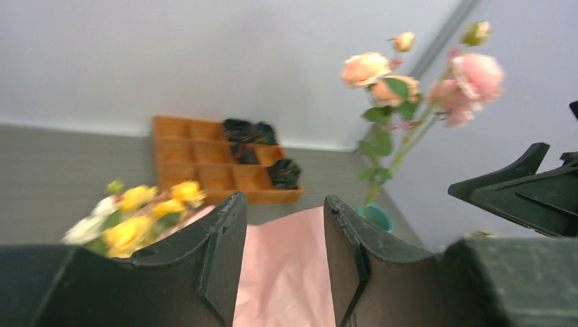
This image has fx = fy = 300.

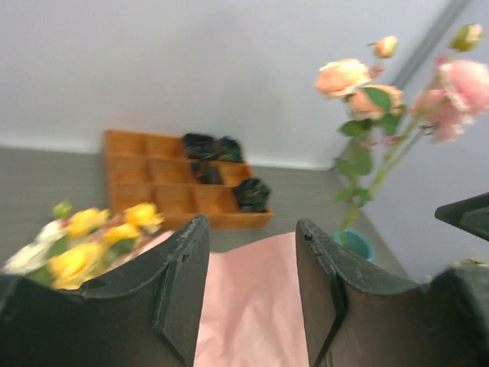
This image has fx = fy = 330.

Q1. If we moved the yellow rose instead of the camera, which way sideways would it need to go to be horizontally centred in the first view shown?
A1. right

